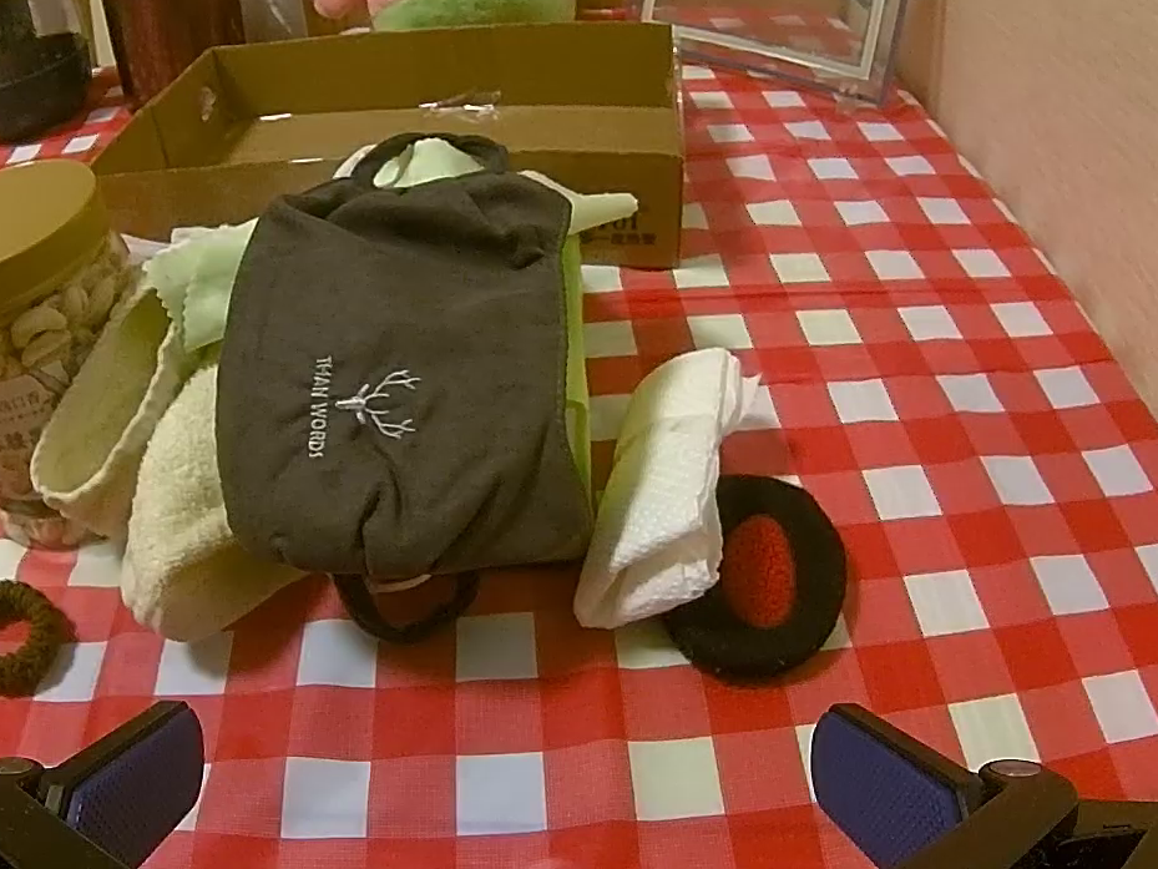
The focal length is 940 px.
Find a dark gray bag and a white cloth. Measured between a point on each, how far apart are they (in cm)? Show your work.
Dark gray bag: pixel (395, 438), depth ≈ 27.2 cm
White cloth: pixel (658, 545), depth ≈ 28.3 cm
Offset across the image ≈ 8.5 cm
Depth offset = 28.3 - 27.2 = 1.1 cm
Total distance = √(offset across the image² + depth offset²) = √(8.5² + 1.1²) = 8.6 cm
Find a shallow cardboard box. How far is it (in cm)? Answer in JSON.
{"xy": [257, 122], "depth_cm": 64.3}
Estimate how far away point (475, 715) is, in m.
0.299
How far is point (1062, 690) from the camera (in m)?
0.281
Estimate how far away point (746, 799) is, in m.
0.269
